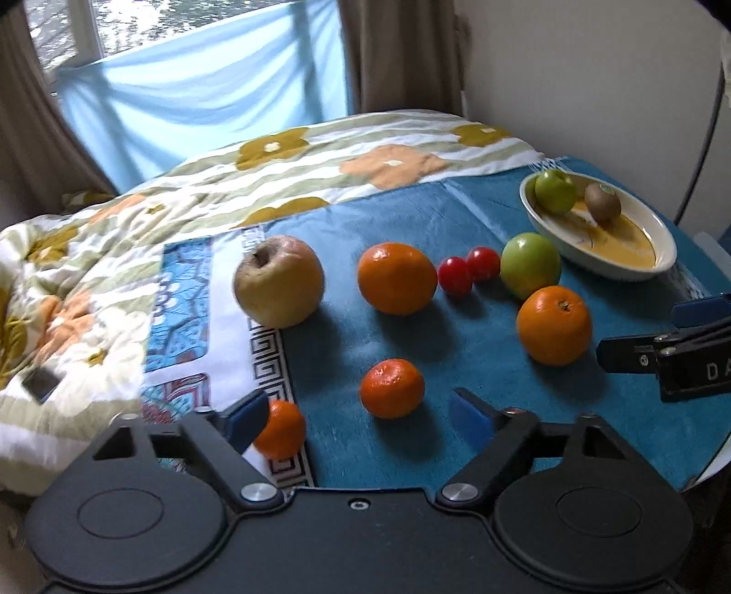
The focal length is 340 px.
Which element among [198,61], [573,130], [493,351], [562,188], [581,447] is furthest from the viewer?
[198,61]

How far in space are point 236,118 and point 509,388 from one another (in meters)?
1.594

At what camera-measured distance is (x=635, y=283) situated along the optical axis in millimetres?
266

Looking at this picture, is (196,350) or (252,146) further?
(252,146)

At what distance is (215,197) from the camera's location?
35.71 inches

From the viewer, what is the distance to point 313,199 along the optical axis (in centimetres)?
78.2

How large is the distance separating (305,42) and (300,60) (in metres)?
0.094

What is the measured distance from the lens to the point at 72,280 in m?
0.709

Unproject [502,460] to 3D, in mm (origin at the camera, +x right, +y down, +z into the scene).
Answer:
(35, 35, 72)

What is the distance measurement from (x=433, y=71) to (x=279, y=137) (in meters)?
0.815

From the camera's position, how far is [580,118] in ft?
2.647

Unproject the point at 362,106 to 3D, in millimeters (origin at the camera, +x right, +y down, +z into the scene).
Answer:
(12, -967, 1355)

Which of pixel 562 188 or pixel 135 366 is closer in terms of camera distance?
pixel 562 188

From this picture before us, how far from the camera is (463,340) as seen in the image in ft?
0.824

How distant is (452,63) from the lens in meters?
1.186

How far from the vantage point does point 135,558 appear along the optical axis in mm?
35

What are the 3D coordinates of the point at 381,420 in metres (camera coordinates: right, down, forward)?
(0.014, 0.067, 0.215)

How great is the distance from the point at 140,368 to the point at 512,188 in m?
0.644

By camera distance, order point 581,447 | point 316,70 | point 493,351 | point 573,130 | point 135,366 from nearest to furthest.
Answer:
point 581,447 → point 493,351 → point 135,366 → point 573,130 → point 316,70

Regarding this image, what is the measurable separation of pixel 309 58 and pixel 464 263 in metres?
1.518

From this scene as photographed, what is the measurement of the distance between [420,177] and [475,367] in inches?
28.62

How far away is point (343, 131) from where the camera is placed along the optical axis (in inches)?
42.43

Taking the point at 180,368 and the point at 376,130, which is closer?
the point at 180,368
